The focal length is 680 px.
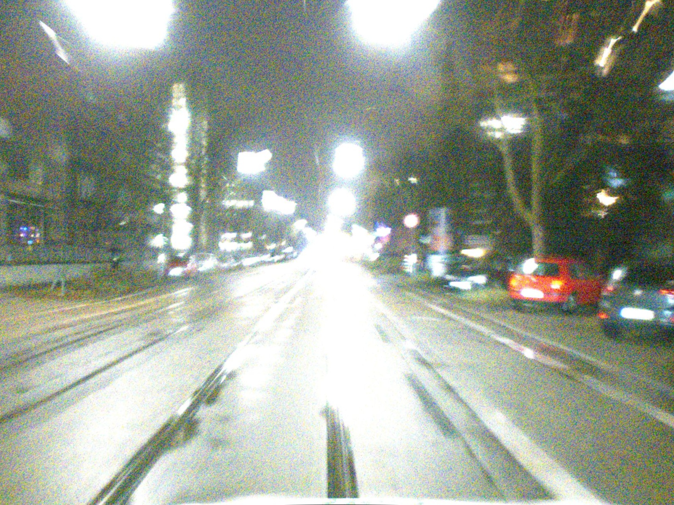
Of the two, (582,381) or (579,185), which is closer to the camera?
(582,381)

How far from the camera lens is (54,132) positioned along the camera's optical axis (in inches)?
2035

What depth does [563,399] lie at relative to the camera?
745 cm

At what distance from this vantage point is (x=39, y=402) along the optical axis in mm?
7148

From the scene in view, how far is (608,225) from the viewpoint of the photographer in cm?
2881

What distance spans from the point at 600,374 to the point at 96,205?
63.6 metres

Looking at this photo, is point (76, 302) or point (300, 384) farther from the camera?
point (76, 302)

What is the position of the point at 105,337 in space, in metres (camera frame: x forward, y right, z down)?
(12.47, -4.23, 1.49)

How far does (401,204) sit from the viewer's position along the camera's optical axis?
3681 centimetres

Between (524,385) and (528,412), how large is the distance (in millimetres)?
1248

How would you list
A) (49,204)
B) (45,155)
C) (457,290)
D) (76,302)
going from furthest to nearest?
(45,155) > (49,204) > (457,290) > (76,302)

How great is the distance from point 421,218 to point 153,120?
14.7 meters

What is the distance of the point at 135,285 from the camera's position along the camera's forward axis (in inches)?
1188

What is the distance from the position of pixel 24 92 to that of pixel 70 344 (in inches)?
1602

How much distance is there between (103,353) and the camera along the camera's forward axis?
10382 mm

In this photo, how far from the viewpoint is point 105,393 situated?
24.7 ft

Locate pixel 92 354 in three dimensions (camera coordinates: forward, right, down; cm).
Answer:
(1039, -372, 148)

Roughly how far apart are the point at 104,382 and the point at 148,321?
23.3 ft

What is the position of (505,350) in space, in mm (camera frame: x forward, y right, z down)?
(11059, 2741, 1517)

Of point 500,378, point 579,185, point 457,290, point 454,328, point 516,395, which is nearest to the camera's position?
point 516,395

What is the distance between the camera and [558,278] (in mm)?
18046

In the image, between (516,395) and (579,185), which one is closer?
(516,395)

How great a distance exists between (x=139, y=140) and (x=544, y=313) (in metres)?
22.9
